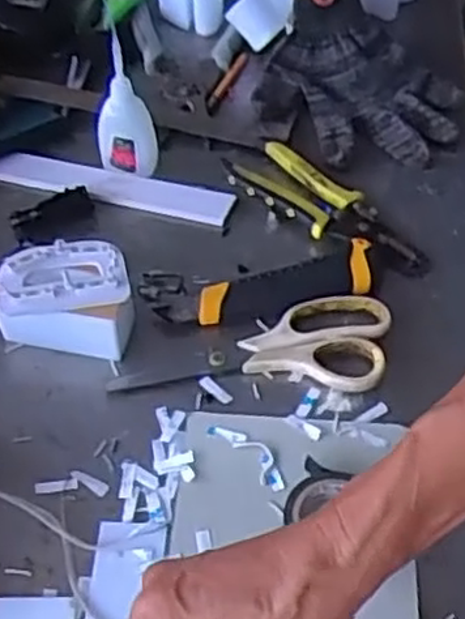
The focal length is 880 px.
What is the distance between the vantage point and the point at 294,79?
766 mm

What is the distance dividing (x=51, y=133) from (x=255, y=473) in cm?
36.0

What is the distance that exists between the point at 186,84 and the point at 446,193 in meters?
0.246

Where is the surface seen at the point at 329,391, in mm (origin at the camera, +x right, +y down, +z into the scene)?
(63, 53, 564)

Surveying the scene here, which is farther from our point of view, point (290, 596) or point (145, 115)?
point (145, 115)

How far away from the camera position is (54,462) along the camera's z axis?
53.3 cm

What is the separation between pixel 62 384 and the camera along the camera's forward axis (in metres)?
0.578

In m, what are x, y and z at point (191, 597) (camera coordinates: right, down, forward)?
(-0.016, 0.115, 0.346)

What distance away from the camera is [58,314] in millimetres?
563

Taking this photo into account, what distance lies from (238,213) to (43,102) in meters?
0.198

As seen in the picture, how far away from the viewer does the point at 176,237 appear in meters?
0.674

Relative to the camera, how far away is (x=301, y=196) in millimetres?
662

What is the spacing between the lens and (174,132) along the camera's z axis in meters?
0.731

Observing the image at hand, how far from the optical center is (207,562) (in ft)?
1.201

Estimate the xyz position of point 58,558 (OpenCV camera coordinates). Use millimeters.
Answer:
(-99, 141, 495)

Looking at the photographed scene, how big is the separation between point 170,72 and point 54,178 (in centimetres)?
16.1

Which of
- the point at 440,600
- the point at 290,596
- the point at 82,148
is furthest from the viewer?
the point at 82,148

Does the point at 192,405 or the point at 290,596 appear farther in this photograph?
the point at 192,405

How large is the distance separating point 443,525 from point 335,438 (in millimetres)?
184

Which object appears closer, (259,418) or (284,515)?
(284,515)

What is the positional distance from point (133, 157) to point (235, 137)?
8.9 centimetres

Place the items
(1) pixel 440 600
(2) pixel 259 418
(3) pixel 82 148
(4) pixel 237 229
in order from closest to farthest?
(1) pixel 440 600 < (2) pixel 259 418 < (4) pixel 237 229 < (3) pixel 82 148

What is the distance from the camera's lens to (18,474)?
20.84 inches
